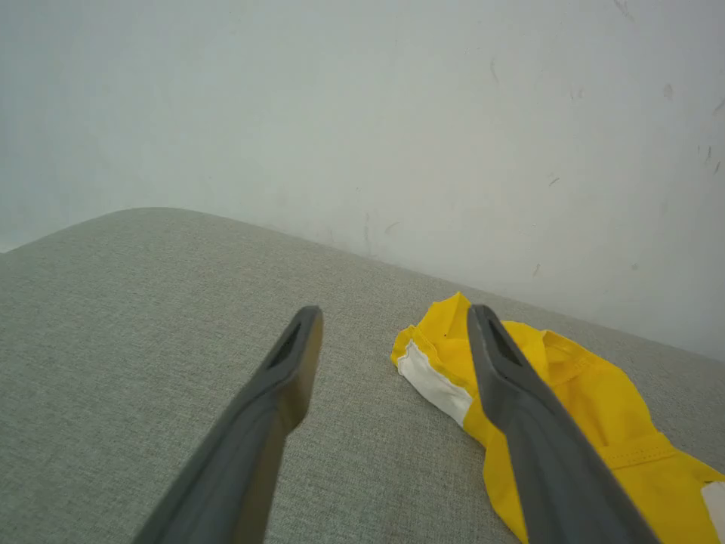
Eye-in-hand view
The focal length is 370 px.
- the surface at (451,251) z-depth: 56cm
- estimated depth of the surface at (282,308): 32cm
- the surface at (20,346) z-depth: 26cm
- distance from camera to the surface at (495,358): 8cm
